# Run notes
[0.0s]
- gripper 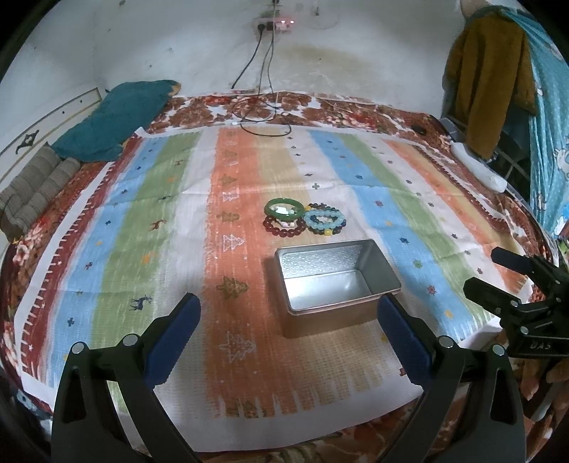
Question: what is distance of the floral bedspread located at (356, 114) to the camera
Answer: 0.939 m

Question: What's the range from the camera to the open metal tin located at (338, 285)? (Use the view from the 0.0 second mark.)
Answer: 0.315 m

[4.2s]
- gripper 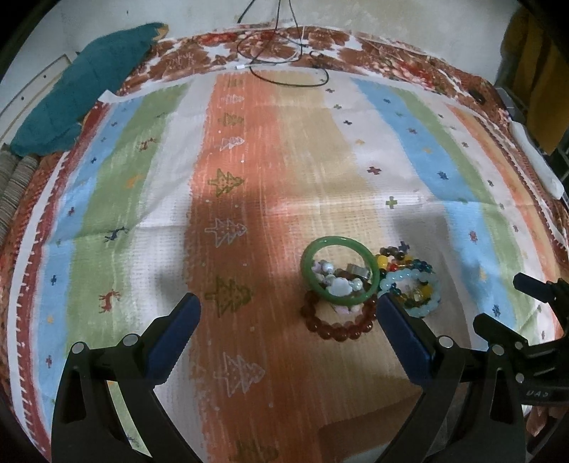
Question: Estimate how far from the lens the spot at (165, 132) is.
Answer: 0.290 m

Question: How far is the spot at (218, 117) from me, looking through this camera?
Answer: 0.308 m

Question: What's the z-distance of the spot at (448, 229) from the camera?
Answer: 0.233 m

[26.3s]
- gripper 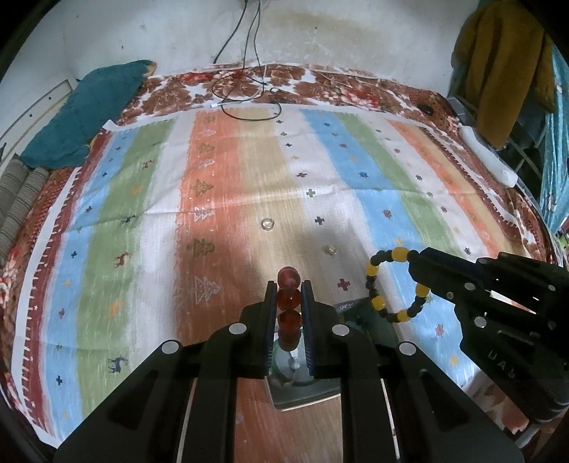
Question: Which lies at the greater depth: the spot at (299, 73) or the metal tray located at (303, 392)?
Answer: the spot at (299, 73)

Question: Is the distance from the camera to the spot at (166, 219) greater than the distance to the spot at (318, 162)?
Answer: no

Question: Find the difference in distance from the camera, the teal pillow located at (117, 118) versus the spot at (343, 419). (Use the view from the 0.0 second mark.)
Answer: 0.384 m

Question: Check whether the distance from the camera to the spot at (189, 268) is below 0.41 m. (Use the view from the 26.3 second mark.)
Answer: yes

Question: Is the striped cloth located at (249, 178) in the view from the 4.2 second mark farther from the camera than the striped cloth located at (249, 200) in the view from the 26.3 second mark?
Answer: no

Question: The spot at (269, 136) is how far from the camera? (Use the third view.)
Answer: 0.503 m

